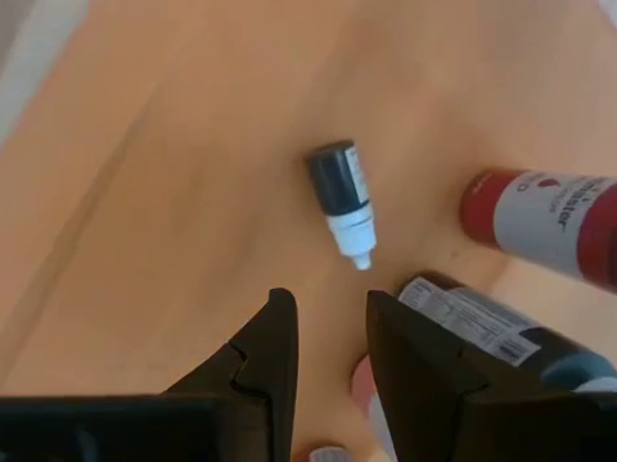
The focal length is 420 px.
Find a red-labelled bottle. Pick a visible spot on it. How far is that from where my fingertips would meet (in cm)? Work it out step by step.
Where the fingertips would meet: at (333, 305), depth ≈ 10.9 cm
Red-labelled bottle: at (608, 230), depth ≈ 11.5 cm
Ahead = object depth - fingertip depth = 11.5 - 10.9 = 0.6 cm
Right of the fingertips ≈ 7.7 cm
Down from the fingertips ≈ -2.0 cm
Distance = √(ahead² + right² + down²) = √(0.6² + 7.7² + (-2.0)²) = 8.0 cm
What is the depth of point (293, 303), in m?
0.098
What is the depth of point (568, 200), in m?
0.130
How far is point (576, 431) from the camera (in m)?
0.038
